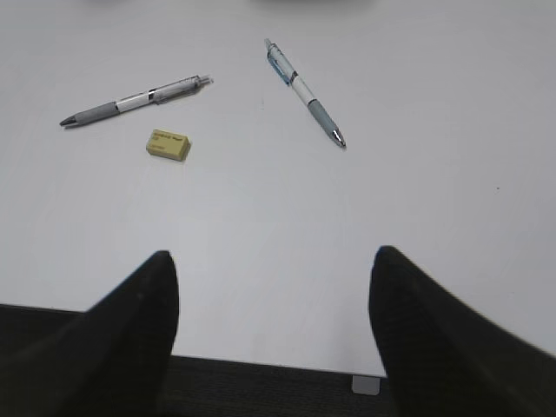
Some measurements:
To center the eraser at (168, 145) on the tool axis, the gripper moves 9 centimetres left and 5 centimetres down.
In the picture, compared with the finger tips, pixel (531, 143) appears higher.
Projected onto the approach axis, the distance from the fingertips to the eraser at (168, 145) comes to 27 centimetres.
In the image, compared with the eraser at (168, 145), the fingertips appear lower.
